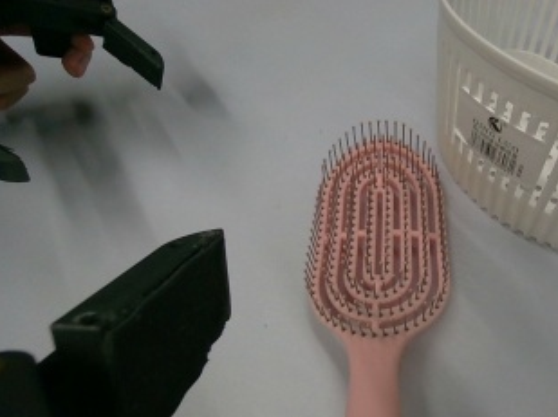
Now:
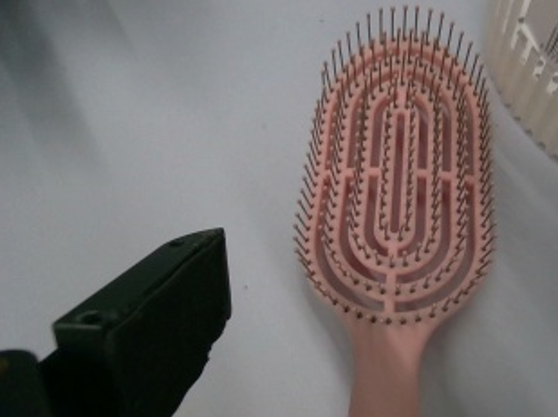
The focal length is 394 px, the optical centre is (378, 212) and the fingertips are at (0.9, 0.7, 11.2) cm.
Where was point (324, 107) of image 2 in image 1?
[323, 190]
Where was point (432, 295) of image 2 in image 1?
[406, 315]
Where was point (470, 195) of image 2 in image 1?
[433, 246]
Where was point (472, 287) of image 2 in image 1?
[436, 310]
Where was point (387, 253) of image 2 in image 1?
[373, 289]
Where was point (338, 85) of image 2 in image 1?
[334, 175]
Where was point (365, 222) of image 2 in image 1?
[356, 269]
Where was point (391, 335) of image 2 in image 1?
[376, 344]
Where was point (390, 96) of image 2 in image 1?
[371, 180]
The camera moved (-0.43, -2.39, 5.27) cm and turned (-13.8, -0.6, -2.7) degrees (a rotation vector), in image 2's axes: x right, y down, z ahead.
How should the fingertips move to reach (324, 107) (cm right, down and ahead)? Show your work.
Match in image 1: (323, 190)
Lens distortion: small
Without the rotation = (323, 190) rotated by (13.8, 0.6, 2.7) degrees = (328, 89)
Parallax in y = 89 - 107 = -18 px
Pixels from centre = 89 - 212 = -123 px
Depth = (focal length · move down - pixels from centre · move ahead) / parallax = (394 · (-2.39) - (-123) · 5.27) / (-18) = (-941.66 - (-648.21)) / (-18) = -293.45 / (-18) = 16.3 cm
Right of the camera = (x - centre x) · depth / focal length = (324 - 378) · 16.3 / 394 = -2.2 cm
Down from the camera = (y - centre y) · depth / focal length = (107 - 212) · 16.3 / 394 = -4.3 cm
Offset = (right, down, depth) - fingertips = (-2.2, -4.3, 16.3) - (0.9, 0.7, 11.2) = (-3.1, -5.0, 5.1) cm
Is that point where the fingertips would close? no
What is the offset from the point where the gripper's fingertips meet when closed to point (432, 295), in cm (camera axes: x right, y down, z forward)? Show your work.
Match in image 1: (406, 315)
Lens distortion: small
Without the rotation = (406, 315) rotated by (13.8, 0.6, 2.7) degrees = (407, 219)
Parallax in y = 219 - 295 = -76 px
Pixels from centre = 219 - 212 = 7 px
Depth = (focal length · move down - pixels from centre · move ahead) / parallax = (394 · (-2.39) - 7 · 5.27) / (-76) = (-941.66 - 36.89) / (-76) = -978.55 / (-76) = 12.9 cm
Right of the camera = (x - centre x) · depth / focal length = (432 - 378) · 12.9 / 394 = 1.8 cm
Down from the camera = (y - centre y) · depth / focal length = (295 - 212) · 12.9 / 394 = 2.7 cm
Offset = (right, down, depth) - fingertips = (1.8, 2.7, 12.9) - (0.9, 0.7, 11.2) = (0.9, 2.0, 1.7) cm
Is that point where the fingertips would close? no
